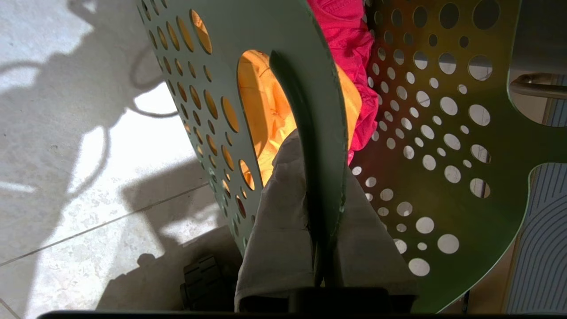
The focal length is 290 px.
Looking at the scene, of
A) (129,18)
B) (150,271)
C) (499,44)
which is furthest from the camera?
(150,271)

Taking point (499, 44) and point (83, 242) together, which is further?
point (83, 242)

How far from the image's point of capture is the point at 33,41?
0.343 metres

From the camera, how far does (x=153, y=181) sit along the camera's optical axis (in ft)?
1.487

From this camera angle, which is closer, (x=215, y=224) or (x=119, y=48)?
(x=119, y=48)

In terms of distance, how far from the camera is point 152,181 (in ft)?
1.485

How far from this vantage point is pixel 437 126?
0.805ft

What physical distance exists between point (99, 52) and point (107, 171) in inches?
6.50

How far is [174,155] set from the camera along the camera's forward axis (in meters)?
0.459

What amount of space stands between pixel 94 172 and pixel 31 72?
144 mm

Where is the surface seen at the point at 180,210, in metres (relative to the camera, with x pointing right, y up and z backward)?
(-0.175, -0.082, -0.491)

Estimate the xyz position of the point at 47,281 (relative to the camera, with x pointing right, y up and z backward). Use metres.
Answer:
(-0.353, -0.179, -0.425)

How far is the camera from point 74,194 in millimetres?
407

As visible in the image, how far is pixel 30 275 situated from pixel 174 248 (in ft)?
0.652

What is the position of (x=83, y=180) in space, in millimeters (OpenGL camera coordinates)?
(-286, -25, -407)

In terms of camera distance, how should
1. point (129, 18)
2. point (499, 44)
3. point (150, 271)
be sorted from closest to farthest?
point (499, 44)
point (129, 18)
point (150, 271)

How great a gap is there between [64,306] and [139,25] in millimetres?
450

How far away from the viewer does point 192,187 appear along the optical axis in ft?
1.607

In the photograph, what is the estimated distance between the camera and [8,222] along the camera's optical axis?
380 mm

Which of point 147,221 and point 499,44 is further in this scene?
point 147,221

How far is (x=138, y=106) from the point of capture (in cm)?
41.6

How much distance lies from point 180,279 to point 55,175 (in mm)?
274

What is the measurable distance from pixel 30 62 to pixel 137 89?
119 millimetres
